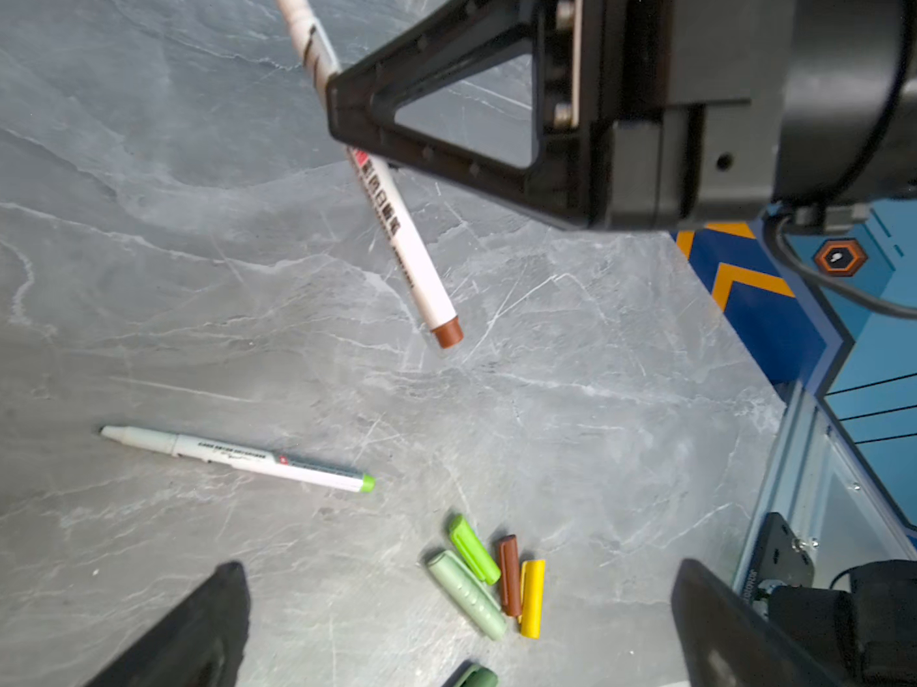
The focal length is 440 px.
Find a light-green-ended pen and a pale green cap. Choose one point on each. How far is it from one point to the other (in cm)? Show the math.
Light-green-ended pen: pixel (240, 457), depth ~ 21.8 cm
Pale green cap: pixel (466, 595), depth ~ 25.5 cm
Difference across the image ~ 14.1 cm
Depth difference = 25.5 - 21.8 = 3.7 cm
Straight-line distance = sqrt(difference across the image**2 + depth difference**2) = sqrt(14.1**2 + 3.7**2) = 14.6 cm
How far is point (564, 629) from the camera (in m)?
0.290
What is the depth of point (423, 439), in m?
0.283
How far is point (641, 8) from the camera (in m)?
0.092
